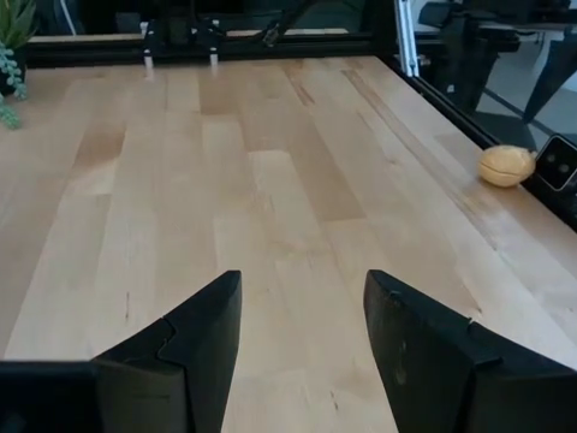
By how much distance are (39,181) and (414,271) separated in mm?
364

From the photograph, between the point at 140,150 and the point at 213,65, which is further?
the point at 213,65

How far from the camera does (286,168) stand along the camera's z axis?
0.41 metres

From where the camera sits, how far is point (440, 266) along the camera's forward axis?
0.32 meters

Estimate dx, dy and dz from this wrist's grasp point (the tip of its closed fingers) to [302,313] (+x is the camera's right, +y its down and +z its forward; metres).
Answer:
(0.004, 0.048, 0.166)

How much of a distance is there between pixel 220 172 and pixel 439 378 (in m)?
0.36

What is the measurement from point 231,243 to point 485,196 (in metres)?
0.26

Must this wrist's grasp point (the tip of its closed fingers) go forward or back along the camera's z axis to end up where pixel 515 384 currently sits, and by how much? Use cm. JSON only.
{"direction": "back", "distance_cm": 5.8}

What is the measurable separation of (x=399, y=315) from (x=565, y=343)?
256 mm

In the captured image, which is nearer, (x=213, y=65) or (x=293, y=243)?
(x=293, y=243)

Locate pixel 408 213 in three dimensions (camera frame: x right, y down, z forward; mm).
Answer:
(111, -3, 368)

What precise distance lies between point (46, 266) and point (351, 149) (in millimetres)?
327

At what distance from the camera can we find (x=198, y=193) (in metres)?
0.38

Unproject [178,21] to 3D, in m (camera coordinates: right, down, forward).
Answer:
(-0.178, -0.315, 0.620)

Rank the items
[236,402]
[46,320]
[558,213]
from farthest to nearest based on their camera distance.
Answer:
1. [558,213]
2. [46,320]
3. [236,402]

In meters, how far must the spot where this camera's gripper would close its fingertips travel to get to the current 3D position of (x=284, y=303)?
0.18

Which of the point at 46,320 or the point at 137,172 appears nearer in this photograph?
the point at 46,320

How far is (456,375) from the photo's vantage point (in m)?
0.06

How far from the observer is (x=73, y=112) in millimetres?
491

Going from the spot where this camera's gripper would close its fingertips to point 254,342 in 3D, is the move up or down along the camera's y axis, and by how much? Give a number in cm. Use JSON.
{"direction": "down", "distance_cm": 6.3}

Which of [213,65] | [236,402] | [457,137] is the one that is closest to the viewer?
[236,402]

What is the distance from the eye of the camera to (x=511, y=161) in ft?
1.27

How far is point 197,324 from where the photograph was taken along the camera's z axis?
0.232ft

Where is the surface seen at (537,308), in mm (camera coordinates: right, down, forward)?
(183, 68, 291)

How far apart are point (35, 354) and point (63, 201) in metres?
0.16

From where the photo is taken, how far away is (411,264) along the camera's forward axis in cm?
31.8

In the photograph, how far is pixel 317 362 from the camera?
0.812 feet
